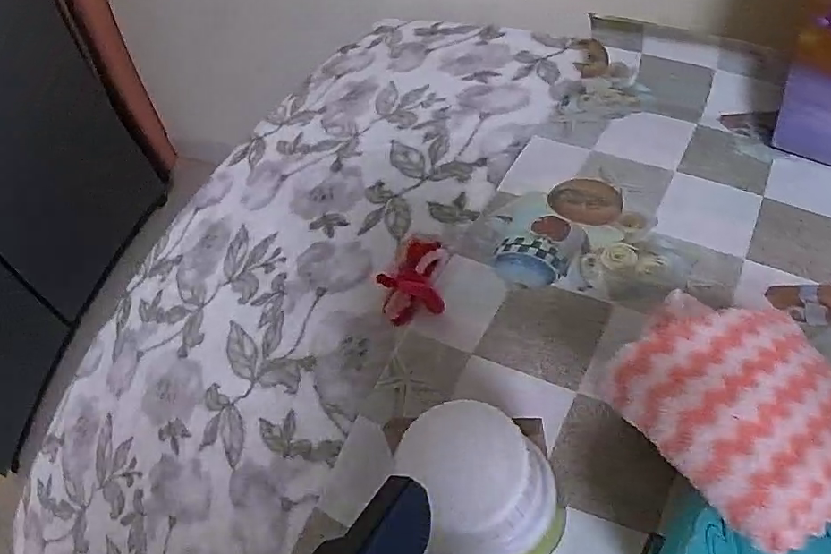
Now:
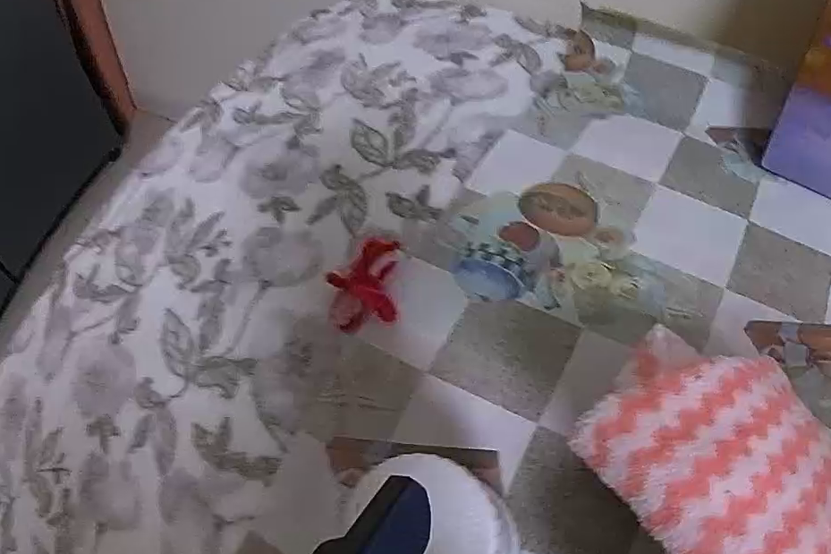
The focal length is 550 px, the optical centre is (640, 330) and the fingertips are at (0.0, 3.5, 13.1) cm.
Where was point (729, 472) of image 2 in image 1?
[737, 401]
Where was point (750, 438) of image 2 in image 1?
[756, 373]
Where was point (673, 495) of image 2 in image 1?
[685, 422]
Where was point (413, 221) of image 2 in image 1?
[453, 224]
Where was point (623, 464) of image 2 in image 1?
[640, 401]
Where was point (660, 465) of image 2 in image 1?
[673, 398]
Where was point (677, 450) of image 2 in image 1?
[689, 385]
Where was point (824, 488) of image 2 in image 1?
out of view
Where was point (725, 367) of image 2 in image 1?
[733, 316]
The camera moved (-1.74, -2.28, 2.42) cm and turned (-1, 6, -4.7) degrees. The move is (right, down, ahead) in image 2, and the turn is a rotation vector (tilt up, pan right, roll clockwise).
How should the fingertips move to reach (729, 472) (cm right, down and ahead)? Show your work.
Same point in image 1: (737, 401)
Lens distortion: small
With the camera's turn undone = (737, 401) rotated by (1, -6, 4.7) degrees = (673, 396)
Disparity in y = 396 - 472 = -76 px
Pixels from centre = 396 - 330 = 66 px
Depth = (focal length · move down - pixels from centre · move ahead) / disparity = (550 · (-2.28) - 66 · 2.42) / (-76) = (-1254 - 159.72) / (-76) = -1413.72 / (-76) = 18.6 cm
Right of the camera = (x - centre x) · depth / focal length = (729 - 640) · 18.6 / 550 = 3.0 cm
Down from the camera = (y - centre y) · depth / focal length = (472 - 330) · 18.6 / 550 = 4.8 cm
Offset = (right, down, depth) - fingertips = (3.0, 4.8, 18.6) - (0.0, 3.5, 13.1) = (3.0, 1.3, 5.5) cm
If I closed now, would that point be between the fingertips? no
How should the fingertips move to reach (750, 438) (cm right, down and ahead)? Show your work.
Same point in image 1: (756, 373)
Lens distortion: small
With the camera's turn undone = (756, 373) rotated by (1, -6, 4.7) degrees = (693, 370)
Disparity in y = 370 - 438 = -68 px
Pixels from centre = 370 - 330 = 40 px
Depth = (focal length · move down - pixels from centre · move ahead) / disparity = (550 · (-2.28) - 40 · 2.42) / (-68) = (-1254 - 96.8) / (-68) = -1350.8 / (-68) = 19.9 cm
Right of the camera ≈ 4.1 cm
Down from the camera ≈ 4.0 cm
Offset = (right, down, depth) - fingertips = (4.1, 4.0, 19.9) - (0.0, 3.5, 13.1) = (4.1, 0.5, 6.8) cm
If I closed now, would that point be between the fingertips? no
